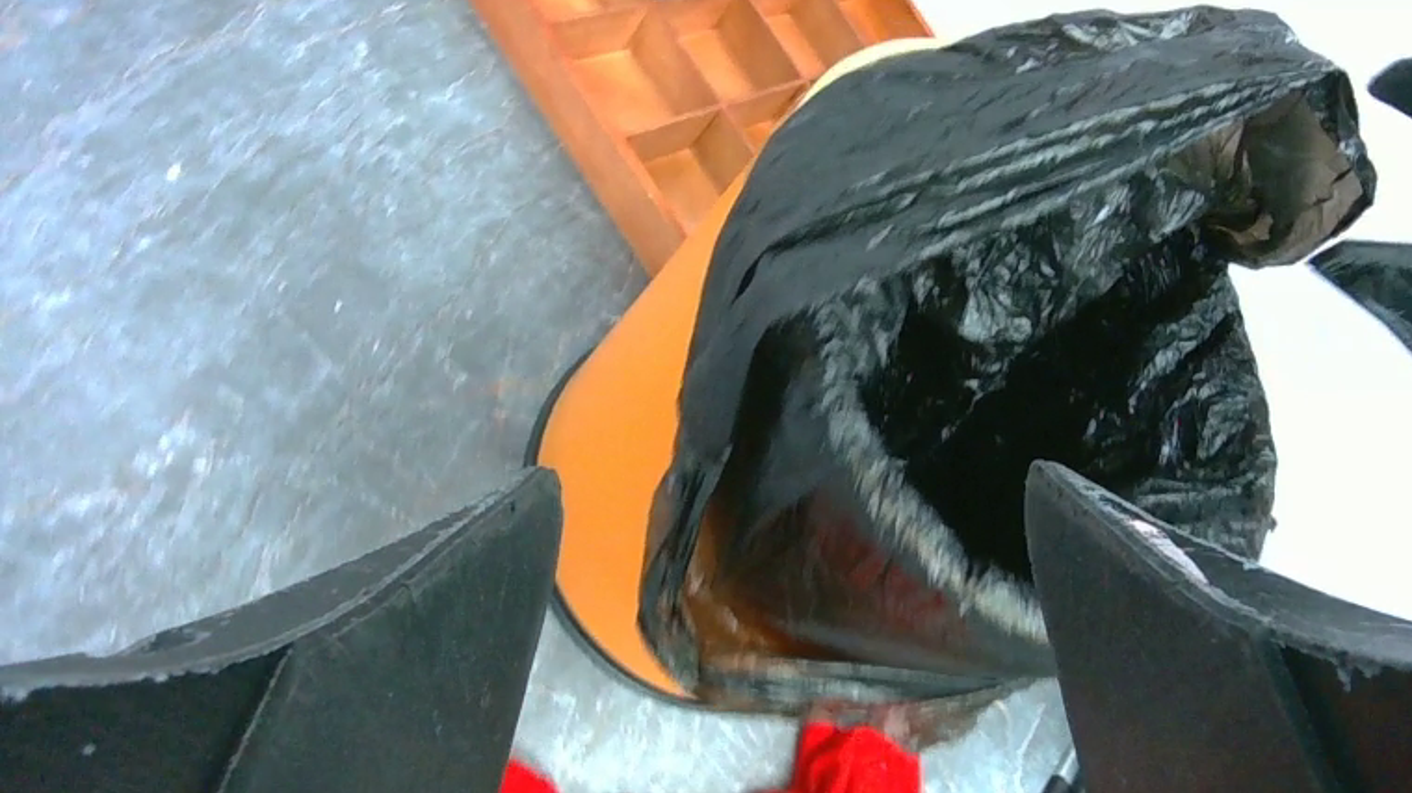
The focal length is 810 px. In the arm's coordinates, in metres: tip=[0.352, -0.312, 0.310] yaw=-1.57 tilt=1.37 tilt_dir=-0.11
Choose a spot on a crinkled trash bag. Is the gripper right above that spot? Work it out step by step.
Crinkled trash bag: at (970, 316)
Going straight down, the gripper lands at: (502, 667)
Gap right in the picture ≈ 0.064 m
Gap up in the picture ≈ 0.063 m
Picture right, in the arm's axes = (cos(yaw), sin(yaw)) = (cos(-1.57), sin(-1.57)) = (0.001, -1.000)
Picture up, in the arm's axes = (-sin(yaw), cos(yaw)) = (1.000, 0.001)
Move = gap right × picture right + gap up × picture up = 0.064 × (0.001, -1.000) + 0.063 × (1.000, 0.001) = (0.063, -0.064) m
New position = tip + move = (0.352, -0.312) + (0.063, -0.064) = (0.415, -0.376) m
Distance to move = √(0.063² + (-0.064)²) = 0.090 m
Lined up (within 0.02 m)? 0.090 ≥ 0.02, so no
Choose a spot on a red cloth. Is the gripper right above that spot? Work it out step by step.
Red cloth: at (855, 771)
Going straight down, the gripper lands at: (502, 667)
Gap right in the picture ≈ 0.191 m
Gap up in the picture ≈ -0.045 m
Picture right, in the arm's axes = (cos(yaw), sin(yaw)) = (cos(-1.57), sin(-1.57)) = (0.001, -1.000)
Picture up, in the arm's axes = (-sin(yaw), cos(yaw)) = (1.000, 0.001)
Move = gap right × picture right + gap up × picture up = 0.191 × (0.001, -1.000) + (-0.045) × (1.000, 0.001) = (-0.045, -0.191) m
New position = tip + move = (0.352, -0.312) + (-0.045, -0.191) = (0.307, -0.503) m
Distance to move = √((-0.045)² + (-0.191)²) = 0.196 m
Lined up (within 0.02 m)? 0.196 ≥ 0.02, so no
